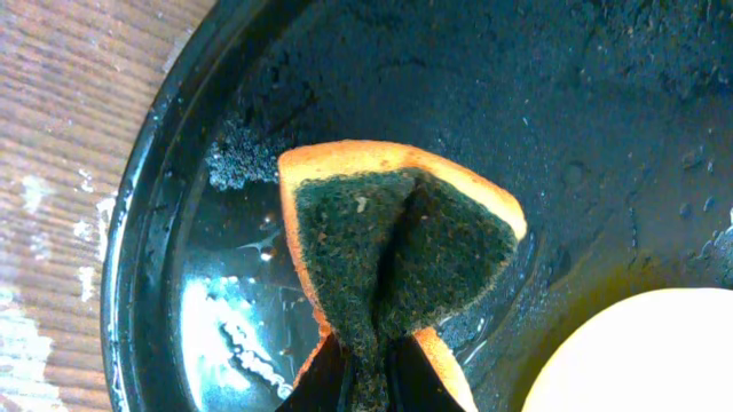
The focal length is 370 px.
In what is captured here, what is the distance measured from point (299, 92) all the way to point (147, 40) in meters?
0.048

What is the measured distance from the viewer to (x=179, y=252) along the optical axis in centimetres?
13.0

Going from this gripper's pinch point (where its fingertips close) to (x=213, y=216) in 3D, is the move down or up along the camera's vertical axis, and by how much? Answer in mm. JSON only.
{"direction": "up", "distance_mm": 30}

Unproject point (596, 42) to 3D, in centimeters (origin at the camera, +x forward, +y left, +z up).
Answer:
(15.7, -9.6, 7.0)

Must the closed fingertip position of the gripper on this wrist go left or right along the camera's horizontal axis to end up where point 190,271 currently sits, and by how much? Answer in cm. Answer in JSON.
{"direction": "left", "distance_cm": 6.4}

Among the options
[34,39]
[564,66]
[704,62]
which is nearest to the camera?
[34,39]

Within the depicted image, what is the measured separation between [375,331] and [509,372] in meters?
0.138

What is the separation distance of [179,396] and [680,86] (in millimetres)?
260

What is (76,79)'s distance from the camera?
11.0 cm

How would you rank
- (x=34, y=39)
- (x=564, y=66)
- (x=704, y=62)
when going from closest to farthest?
(x=34, y=39) → (x=564, y=66) → (x=704, y=62)

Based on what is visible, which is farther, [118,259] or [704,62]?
[704,62]

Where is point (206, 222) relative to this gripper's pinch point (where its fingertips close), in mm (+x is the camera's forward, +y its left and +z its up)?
(35, 57, 28)

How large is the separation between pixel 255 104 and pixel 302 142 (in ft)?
0.065

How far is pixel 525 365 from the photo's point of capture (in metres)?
0.186

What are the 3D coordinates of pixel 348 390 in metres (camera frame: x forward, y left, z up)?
(0.067, 0.004, -0.033)

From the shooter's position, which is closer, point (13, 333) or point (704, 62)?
point (13, 333)

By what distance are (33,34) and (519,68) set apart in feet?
0.529

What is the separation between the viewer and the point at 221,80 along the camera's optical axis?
0.389ft

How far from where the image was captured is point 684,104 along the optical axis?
0.180 m

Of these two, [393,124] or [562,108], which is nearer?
[393,124]

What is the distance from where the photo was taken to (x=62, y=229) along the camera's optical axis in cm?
12.0

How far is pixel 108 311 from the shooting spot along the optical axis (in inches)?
4.94

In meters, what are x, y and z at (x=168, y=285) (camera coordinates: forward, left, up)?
(0.131, 0.072, -0.028)

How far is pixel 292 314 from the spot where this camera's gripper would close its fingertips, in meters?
0.063

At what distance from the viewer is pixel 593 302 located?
189mm

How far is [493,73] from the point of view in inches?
5.75
